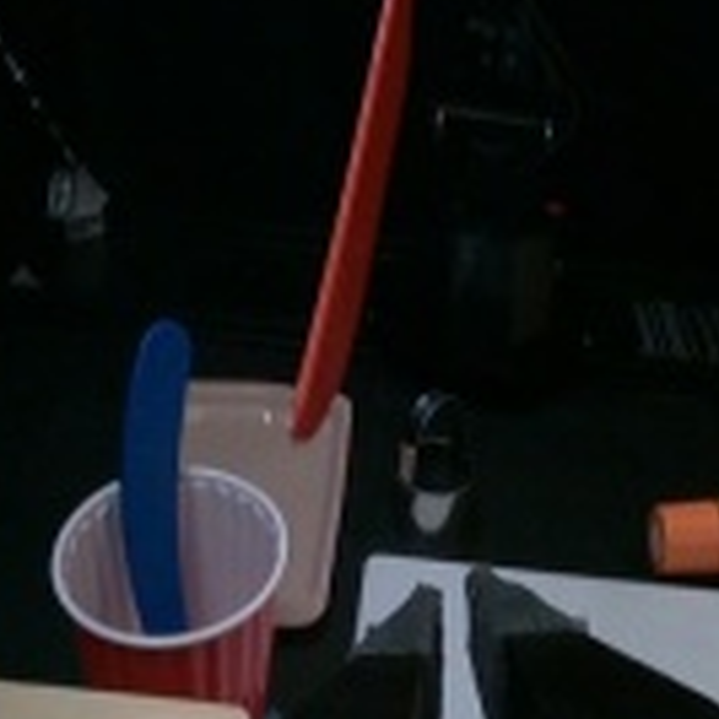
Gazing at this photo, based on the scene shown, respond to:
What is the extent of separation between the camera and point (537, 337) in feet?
2.419

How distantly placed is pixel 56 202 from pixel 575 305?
1.750 feet

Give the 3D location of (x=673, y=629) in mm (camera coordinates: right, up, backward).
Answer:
(202, -130, -510)

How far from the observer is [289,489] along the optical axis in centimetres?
60.7

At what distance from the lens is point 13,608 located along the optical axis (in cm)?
51.0

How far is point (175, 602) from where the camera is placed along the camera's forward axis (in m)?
0.386

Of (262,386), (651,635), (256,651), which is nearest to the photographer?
(256,651)

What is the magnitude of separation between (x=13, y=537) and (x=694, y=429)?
0.529 m

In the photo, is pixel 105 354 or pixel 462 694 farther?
pixel 105 354

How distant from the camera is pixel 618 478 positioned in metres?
0.635

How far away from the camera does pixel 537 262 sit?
0.716 m

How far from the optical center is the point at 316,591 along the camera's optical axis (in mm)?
516

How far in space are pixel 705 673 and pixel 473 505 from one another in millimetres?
186

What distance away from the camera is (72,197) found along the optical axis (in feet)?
2.970

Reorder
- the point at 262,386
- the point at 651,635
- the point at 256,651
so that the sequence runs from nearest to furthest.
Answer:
the point at 256,651 → the point at 651,635 → the point at 262,386

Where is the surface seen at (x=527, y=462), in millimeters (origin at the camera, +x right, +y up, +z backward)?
(132, -61, -646)

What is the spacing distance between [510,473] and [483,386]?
0.099 meters

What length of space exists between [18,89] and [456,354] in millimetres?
449

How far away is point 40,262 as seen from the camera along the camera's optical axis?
2.819 feet

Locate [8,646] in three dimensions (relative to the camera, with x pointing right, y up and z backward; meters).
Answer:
(-0.201, -0.124, -0.485)

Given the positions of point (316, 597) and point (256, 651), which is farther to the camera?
point (316, 597)

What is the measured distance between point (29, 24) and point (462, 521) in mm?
560
